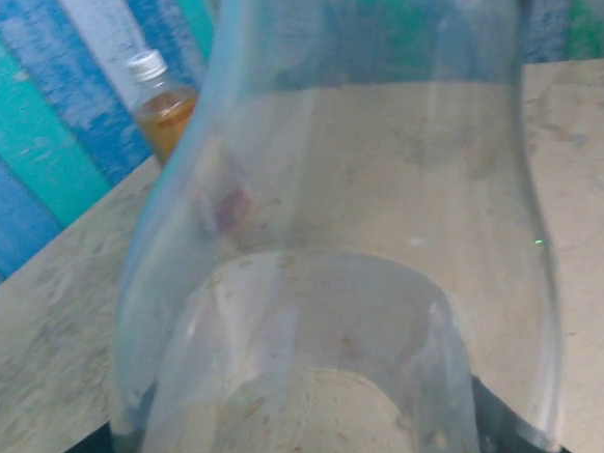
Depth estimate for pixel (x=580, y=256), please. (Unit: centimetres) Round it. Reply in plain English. From the viewpoint of this photo, pixel (x=580, y=256) is 29 centimetres away.
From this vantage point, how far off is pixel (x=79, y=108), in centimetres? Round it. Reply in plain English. From the viewpoint of this photo, pixel (x=79, y=108) is 58 centimetres away.
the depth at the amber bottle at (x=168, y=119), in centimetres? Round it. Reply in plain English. The camera sees the amber bottle at (x=168, y=119) at a depth of 37 centimetres.
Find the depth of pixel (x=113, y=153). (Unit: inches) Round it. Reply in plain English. From the viewpoint of this photo, pixel (x=113, y=153) is 25 inches away.
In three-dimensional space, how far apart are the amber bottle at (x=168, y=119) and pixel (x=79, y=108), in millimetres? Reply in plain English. The actual distance between the amber bottle at (x=168, y=119) and pixel (x=79, y=108) is close to 293 millimetres.
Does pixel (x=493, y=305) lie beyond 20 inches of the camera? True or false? false
